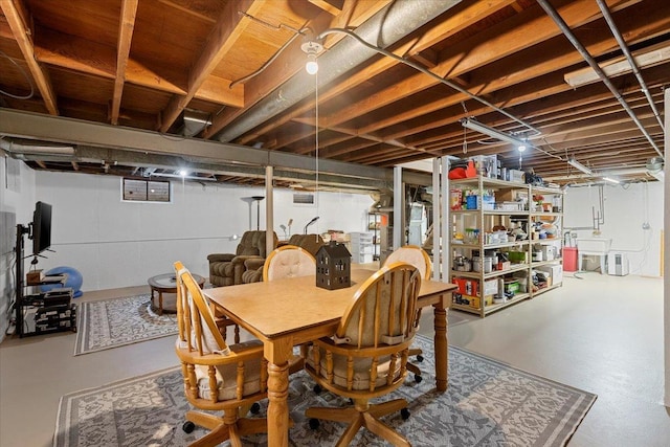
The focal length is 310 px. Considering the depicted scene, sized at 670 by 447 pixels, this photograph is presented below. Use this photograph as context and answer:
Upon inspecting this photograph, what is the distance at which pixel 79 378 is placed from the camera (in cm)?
253

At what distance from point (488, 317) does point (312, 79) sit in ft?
12.3

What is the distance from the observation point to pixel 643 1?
5.35 feet

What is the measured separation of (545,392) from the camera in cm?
234

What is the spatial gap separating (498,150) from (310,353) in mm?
4009

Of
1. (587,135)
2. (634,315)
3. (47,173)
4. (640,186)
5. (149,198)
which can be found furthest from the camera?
(640,186)

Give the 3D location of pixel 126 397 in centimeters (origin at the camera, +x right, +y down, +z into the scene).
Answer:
(-152, 126, 225)

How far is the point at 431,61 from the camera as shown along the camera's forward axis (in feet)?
7.02

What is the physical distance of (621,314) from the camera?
431 centimetres

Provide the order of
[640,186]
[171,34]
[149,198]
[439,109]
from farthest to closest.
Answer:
[640,186]
[149,198]
[439,109]
[171,34]

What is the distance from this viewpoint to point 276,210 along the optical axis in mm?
7980

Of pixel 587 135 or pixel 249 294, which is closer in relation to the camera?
pixel 249 294

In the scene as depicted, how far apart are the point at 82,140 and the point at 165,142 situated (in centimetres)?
71

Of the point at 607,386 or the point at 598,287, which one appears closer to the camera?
the point at 607,386

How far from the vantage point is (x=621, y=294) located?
5.49 m

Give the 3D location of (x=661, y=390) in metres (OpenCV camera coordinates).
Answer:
(2.50, 1.28, 2.37)

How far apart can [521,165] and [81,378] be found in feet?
22.3

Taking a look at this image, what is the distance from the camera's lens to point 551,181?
24.2ft

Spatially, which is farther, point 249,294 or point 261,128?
point 261,128

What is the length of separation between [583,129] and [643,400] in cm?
264

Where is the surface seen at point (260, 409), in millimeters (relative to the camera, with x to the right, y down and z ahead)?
(-511, 1273, 2115)

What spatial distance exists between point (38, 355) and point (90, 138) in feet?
7.02

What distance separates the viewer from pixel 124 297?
16.8 ft
